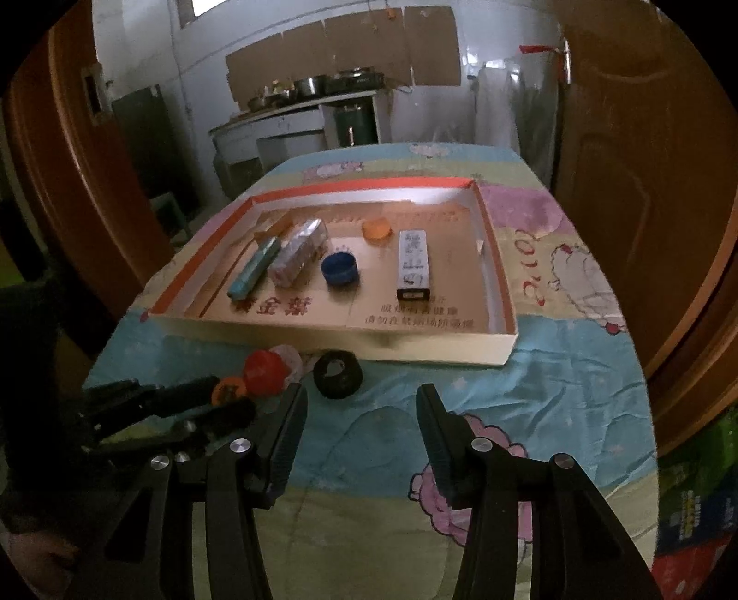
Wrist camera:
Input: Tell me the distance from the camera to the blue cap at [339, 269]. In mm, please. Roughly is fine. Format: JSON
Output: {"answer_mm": 237}
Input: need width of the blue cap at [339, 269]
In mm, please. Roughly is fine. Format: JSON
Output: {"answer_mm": 29}
